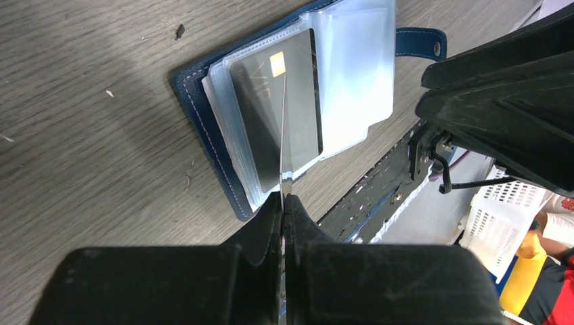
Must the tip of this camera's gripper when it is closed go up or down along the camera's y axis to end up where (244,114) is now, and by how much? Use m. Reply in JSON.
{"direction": "up", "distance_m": 0.043}

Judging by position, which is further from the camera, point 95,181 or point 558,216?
point 558,216

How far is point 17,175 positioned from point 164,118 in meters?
0.06

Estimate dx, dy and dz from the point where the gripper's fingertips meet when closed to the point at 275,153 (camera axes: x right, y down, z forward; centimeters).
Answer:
(-0.3, -2.4, 2.0)

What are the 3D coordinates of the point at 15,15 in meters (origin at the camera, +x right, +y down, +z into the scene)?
(-0.082, -0.045, 0.088)

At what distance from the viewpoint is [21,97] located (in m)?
0.10

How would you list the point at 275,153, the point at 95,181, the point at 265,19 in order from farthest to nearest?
the point at 275,153 > the point at 265,19 > the point at 95,181

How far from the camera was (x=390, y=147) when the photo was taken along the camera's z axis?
303 mm

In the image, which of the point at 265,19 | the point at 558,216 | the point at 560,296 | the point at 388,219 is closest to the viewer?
the point at 265,19

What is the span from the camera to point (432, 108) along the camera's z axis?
0.499ft

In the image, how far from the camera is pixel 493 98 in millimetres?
137

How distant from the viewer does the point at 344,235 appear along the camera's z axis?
0.31m

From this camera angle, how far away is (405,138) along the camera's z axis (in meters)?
0.32

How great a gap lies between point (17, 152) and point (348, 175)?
222 mm

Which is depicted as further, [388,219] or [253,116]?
[388,219]

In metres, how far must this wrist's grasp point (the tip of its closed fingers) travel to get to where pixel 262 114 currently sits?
0.04

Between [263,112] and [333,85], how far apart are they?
54mm

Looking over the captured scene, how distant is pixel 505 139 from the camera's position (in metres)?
0.15

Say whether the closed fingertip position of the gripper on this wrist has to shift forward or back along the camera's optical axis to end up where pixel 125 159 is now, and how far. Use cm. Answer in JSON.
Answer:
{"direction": "back", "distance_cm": 2.4}

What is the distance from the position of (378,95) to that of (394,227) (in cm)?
24.7

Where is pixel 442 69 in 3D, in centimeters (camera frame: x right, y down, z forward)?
(9.5, -5.8, 17.9)

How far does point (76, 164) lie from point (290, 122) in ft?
0.34

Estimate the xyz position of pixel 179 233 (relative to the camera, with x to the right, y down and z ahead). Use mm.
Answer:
(-59, 38, 160)

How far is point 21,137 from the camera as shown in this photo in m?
0.10

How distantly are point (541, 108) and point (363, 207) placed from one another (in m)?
0.20

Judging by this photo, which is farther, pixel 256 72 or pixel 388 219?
pixel 388 219

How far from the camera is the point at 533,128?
13.7cm
